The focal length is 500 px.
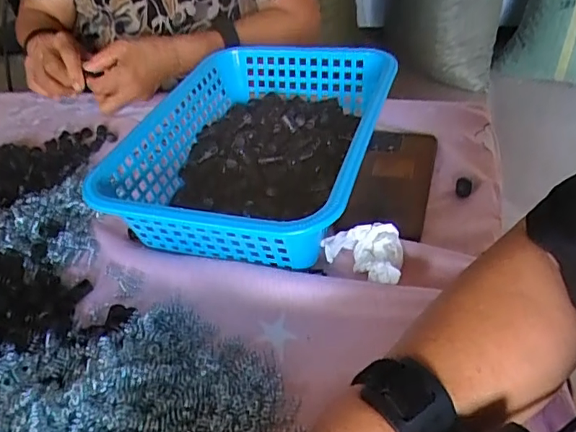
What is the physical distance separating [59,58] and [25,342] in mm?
413

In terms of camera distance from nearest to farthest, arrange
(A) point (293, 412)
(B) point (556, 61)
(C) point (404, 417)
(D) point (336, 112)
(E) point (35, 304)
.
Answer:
(C) point (404, 417) < (A) point (293, 412) < (E) point (35, 304) < (D) point (336, 112) < (B) point (556, 61)

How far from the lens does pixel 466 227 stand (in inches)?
17.27

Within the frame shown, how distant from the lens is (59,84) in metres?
0.651

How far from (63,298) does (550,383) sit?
363 mm

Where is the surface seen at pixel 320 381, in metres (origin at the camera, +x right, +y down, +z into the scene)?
(0.022, 0.112, 0.340)

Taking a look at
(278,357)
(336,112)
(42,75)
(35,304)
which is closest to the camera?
(278,357)

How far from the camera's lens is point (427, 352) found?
0.282 metres

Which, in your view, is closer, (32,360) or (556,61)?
(32,360)

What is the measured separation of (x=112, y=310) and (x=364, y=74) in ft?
1.186

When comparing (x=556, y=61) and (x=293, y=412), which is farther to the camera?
(x=556, y=61)

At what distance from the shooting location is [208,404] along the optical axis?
32.0 centimetres

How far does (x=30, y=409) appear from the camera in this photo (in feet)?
1.031

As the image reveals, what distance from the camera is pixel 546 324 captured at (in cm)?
29.4

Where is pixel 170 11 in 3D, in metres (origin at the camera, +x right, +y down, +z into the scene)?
(-0.169, -0.294, 0.723)

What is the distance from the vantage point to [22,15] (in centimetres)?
84.8

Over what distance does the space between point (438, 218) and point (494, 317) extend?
0.167m

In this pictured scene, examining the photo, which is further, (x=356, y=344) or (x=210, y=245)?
(x=210, y=245)

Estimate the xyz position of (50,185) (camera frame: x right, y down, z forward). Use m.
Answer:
(-0.251, -0.032, 0.528)

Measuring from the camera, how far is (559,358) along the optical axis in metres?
0.294

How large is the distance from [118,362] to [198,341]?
58mm

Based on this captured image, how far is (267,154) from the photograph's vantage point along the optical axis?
19.43 inches

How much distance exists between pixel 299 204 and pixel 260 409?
20.9 centimetres
